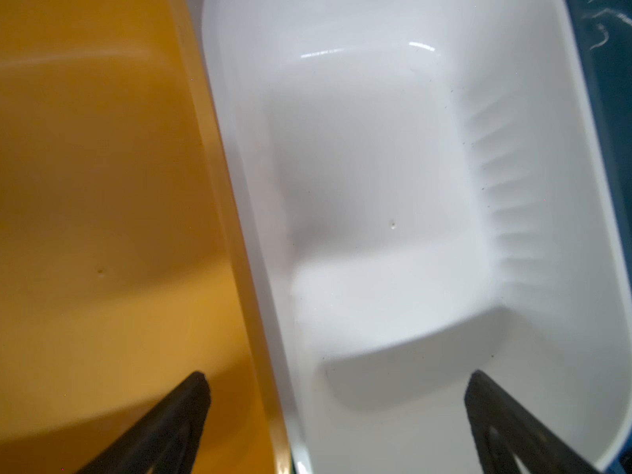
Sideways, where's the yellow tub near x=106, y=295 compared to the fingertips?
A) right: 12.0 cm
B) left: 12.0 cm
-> B
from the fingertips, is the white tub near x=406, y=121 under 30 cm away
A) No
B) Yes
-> B
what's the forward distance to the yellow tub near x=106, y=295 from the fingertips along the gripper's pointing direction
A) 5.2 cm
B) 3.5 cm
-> A
